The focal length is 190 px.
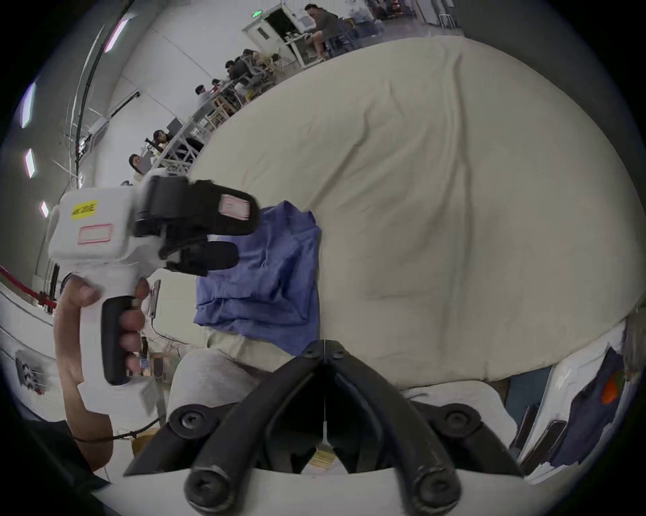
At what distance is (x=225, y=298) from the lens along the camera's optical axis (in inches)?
12.21

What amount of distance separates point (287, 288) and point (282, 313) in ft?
0.121

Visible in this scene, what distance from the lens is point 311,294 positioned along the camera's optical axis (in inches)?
9.84

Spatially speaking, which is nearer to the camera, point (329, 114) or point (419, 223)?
point (419, 223)

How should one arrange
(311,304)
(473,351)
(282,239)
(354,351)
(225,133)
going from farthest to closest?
(225,133) > (282,239) > (311,304) > (354,351) > (473,351)

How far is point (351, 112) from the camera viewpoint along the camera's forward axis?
370mm

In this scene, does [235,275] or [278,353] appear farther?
[235,275]

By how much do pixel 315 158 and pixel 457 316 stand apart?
0.366 meters

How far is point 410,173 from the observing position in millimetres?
245

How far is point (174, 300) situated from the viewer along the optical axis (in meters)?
0.475

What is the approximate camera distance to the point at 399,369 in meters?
0.173

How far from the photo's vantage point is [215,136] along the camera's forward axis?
1.035m

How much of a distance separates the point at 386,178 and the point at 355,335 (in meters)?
0.223

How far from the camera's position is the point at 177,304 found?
454 millimetres

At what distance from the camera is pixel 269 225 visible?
30.7cm

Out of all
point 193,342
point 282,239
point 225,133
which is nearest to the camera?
point 282,239

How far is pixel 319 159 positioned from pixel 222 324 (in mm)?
372

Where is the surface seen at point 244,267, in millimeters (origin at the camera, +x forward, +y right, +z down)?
(316, -137, 16)

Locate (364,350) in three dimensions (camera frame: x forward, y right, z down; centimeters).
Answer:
(19.9, 4.7, 10.6)

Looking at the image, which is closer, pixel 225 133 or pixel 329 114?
pixel 329 114

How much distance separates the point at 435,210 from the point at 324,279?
17.2 centimetres

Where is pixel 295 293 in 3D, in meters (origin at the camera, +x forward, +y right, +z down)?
(0.257, -0.037, 0.048)

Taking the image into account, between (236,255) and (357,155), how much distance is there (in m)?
0.260
